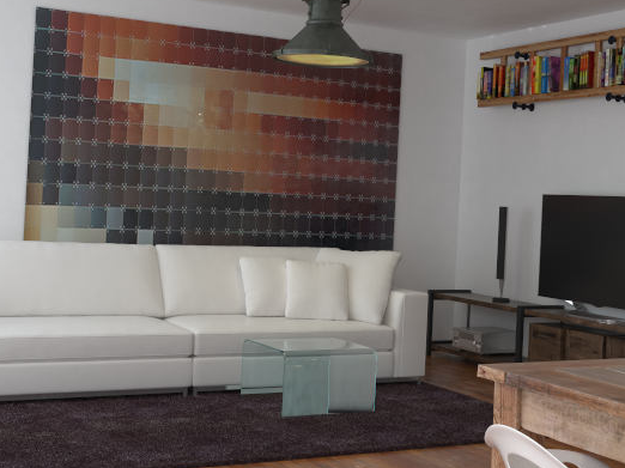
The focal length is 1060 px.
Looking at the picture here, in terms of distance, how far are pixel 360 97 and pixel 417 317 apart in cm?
210

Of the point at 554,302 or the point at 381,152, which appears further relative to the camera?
the point at 381,152

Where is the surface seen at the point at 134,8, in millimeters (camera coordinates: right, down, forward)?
(-1207, -1535, 7269)

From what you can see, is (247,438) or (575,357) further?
(575,357)

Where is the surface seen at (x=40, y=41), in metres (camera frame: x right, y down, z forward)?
(-1.77, -1.26, 7.00)

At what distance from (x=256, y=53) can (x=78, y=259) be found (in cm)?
215

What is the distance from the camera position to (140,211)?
735 cm

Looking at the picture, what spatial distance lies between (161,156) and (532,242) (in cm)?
271

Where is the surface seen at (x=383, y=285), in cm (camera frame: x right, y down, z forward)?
(45, 32, 673)

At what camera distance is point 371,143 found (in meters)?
8.11

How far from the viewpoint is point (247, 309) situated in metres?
6.64

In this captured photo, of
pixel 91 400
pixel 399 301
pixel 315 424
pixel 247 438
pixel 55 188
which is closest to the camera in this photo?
pixel 247 438

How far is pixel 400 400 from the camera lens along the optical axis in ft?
20.3

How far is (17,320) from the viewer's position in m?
6.02

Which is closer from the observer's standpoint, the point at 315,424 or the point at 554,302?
the point at 315,424

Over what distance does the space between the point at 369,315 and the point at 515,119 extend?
2170mm

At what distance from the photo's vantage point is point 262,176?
773 cm

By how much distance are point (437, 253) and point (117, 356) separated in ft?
10.9

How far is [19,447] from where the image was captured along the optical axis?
4.76 metres

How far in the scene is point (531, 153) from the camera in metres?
7.67

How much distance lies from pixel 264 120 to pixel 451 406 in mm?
2706

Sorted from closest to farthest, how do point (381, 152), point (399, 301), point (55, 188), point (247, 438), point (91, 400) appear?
point (247, 438) → point (91, 400) → point (399, 301) → point (55, 188) → point (381, 152)

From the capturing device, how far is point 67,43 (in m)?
7.07
